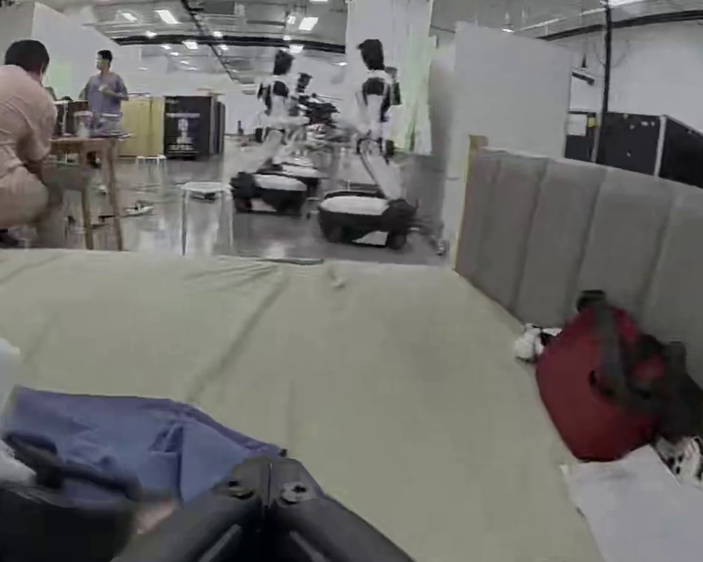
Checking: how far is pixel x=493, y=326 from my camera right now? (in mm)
roughly 819 mm
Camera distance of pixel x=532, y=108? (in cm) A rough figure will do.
roughly 275 cm
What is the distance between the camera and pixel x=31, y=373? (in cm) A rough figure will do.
roughly 44 cm
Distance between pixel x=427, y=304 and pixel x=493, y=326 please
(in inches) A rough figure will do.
roughly 6 in
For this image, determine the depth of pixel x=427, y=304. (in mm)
roughly 892 mm
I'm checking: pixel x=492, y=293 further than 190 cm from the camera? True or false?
false
